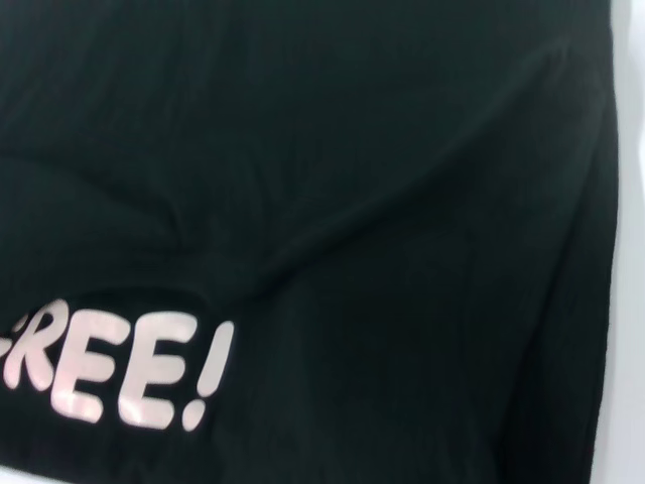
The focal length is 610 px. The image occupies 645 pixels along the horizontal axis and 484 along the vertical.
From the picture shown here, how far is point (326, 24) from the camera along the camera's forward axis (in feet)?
1.195

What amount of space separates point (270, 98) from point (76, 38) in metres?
0.169

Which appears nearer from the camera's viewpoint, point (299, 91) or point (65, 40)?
point (299, 91)

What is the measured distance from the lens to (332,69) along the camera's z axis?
35.7cm

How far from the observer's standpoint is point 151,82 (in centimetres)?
39.8

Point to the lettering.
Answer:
[110,368]

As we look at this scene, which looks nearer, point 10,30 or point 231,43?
point 231,43

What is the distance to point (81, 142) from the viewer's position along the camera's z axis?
398 millimetres

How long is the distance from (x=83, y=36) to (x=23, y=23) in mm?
72

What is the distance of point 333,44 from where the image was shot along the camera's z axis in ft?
1.181

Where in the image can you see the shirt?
(301, 151)

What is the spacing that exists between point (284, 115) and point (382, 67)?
63 mm

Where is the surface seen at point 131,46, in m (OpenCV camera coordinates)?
(-0.132, -0.132, 0.412)

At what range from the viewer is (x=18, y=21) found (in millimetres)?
469

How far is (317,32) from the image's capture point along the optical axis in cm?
36.5

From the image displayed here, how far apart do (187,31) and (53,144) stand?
11.5cm

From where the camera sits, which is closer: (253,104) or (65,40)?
(253,104)

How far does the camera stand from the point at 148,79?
400mm

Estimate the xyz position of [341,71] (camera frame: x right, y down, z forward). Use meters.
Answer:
(0.007, -0.101, 0.356)
